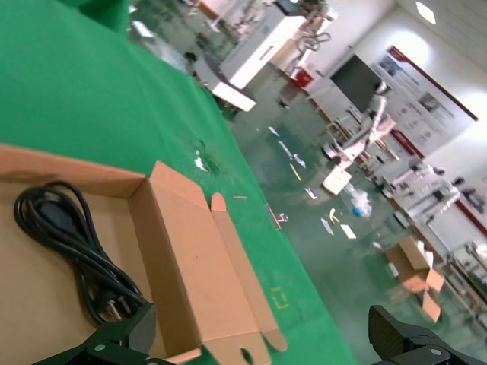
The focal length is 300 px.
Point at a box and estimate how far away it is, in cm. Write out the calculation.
Position in the image: (416, 277)
Endpoints: (399, 280), (425, 260)
Apparent size = sqrt((425 - 399)^2 + (280 - 260)^2) = 33 px
Physical size ≈ 41.3 cm
Distance = focal length * physical size / apparent size = 300 * 41.3 / 33 = 375.5 cm
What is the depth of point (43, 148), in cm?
39.6
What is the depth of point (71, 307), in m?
0.298
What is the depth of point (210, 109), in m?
0.922
